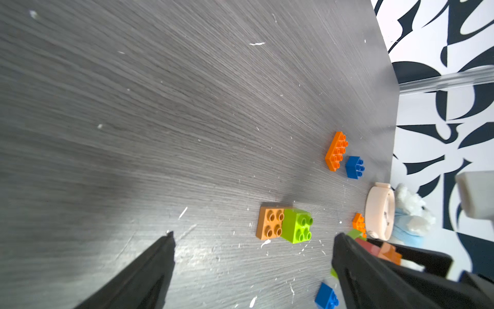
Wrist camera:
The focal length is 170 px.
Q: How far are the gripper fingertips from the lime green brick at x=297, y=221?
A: about 4.8 inches
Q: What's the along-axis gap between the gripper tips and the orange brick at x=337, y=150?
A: about 8.0 inches
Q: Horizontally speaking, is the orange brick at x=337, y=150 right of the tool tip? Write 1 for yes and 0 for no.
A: 1
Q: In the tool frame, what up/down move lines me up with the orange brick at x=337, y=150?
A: 1.9 inches down
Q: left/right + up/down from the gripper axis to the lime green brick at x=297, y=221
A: 2.1 inches right / 2.8 inches down
